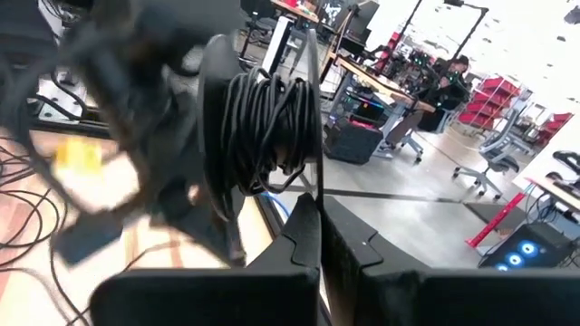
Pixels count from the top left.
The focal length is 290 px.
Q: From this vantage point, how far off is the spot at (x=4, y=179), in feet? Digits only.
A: 1.2
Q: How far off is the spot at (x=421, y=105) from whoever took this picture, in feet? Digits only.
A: 10.1
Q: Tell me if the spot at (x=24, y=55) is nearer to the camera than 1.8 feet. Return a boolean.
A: True
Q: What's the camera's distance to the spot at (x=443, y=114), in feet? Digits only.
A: 10.9
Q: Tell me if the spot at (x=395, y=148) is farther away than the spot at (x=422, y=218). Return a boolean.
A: True
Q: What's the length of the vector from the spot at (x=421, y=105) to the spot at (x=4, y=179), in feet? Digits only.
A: 10.8
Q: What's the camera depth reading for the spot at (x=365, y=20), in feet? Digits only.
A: 11.5
